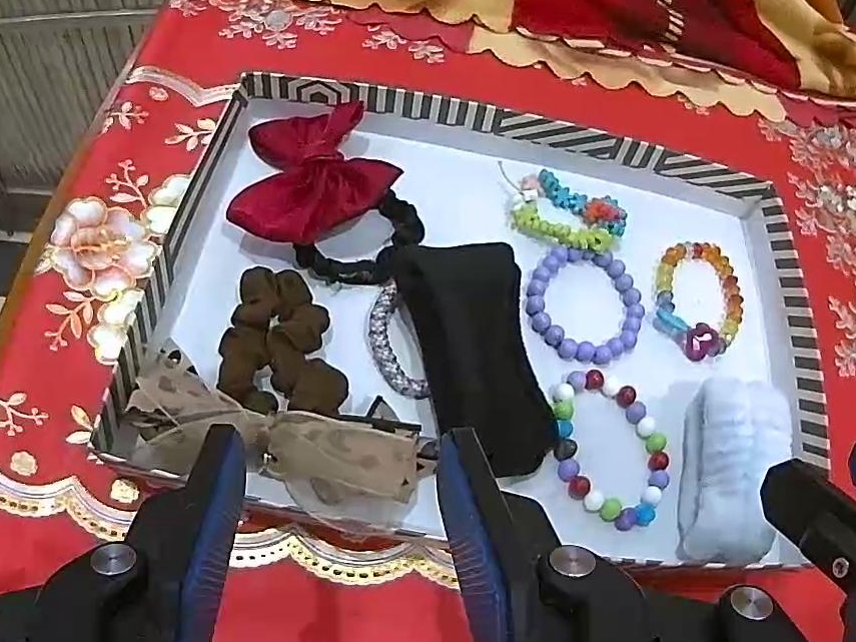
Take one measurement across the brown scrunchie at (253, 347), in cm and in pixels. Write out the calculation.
Physical size ≈ 5.6 cm
Edge pixels: (282, 392), (288, 269)
Size in the image = sqrt((288 - 282)^2 + (392 - 269)^2) = 123 px
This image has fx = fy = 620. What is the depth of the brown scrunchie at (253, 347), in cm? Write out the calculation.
Distance = focal length * physical size / size in the image = 620 * 5.6 / 123 = 28.2 cm
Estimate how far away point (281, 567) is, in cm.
23.7
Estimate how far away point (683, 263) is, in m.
0.313
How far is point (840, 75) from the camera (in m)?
0.397
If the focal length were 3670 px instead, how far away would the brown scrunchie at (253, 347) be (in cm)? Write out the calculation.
Distance = focal length * physical size / size in the image = 3670 * 5.6 / 123 = 167.1 cm
